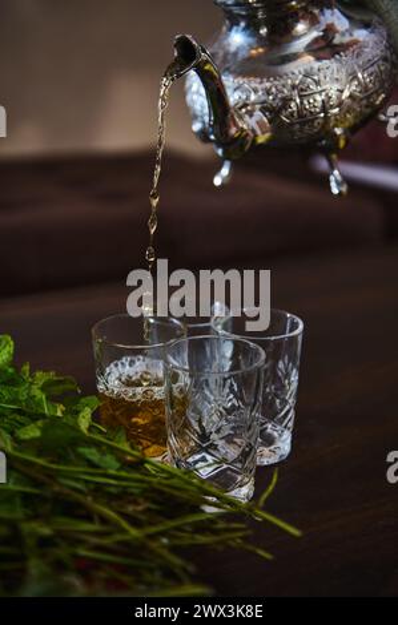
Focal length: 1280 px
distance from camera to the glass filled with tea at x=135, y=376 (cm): 74.2
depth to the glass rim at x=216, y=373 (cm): 66.8
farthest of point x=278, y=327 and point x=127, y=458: point x=278, y=327
